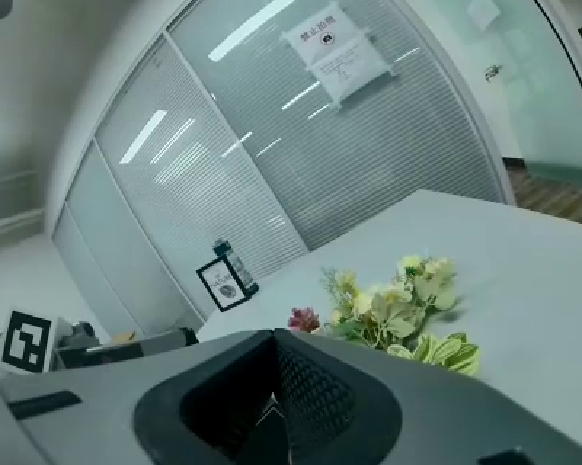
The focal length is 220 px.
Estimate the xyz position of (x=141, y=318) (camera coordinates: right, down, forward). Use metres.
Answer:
(-1.566, 0.941, 1.963)

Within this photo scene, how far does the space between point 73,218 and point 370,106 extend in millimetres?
3056

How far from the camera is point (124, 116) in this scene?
128.6 centimetres

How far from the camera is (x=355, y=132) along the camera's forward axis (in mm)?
995

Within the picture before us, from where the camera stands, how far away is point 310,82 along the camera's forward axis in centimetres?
95.9

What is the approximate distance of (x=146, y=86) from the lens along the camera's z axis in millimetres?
1172

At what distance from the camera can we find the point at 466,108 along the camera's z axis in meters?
0.814

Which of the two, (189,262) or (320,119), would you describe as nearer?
(320,119)

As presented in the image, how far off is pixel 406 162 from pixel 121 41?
7.305ft

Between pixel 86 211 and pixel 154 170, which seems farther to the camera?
pixel 86 211

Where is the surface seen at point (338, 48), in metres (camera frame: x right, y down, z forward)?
(0.244, -0.887, 0.864)

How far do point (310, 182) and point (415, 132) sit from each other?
575 mm

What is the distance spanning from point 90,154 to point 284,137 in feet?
6.105

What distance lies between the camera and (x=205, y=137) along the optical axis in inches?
46.65

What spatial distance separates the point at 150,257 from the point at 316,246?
1.374 meters

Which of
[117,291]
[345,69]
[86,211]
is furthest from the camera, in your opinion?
[117,291]

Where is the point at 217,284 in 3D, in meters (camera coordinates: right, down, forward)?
(-0.293, 0.210, 0.842)

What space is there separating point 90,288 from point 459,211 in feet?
11.544

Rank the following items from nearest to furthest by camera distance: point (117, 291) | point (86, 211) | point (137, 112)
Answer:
point (137, 112), point (86, 211), point (117, 291)

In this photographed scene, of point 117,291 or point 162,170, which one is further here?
point 117,291

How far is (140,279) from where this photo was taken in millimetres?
1755

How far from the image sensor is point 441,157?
0.928 meters

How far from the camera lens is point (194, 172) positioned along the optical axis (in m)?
1.276
